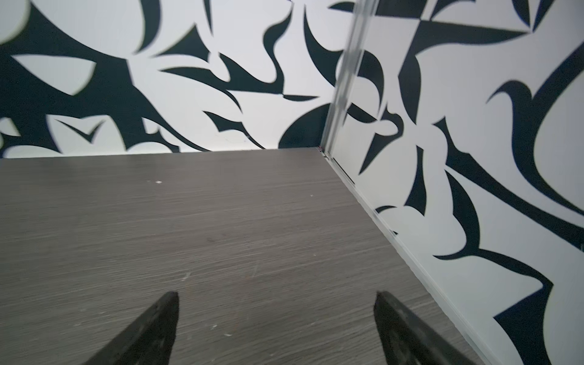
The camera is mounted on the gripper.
[request] Give me the range from the camera to the spot at (521, 163). [inches] Digits only.
[reply] 9.8
[request] So how far away from us is the spot at (483, 27) in this picture? [inches] Digits only.
[reply] 10.7
[request] For the spot at (373, 203) and the spot at (416, 288), how much farther from the camera is the first? [inches] Digits only.
[reply] 7.5
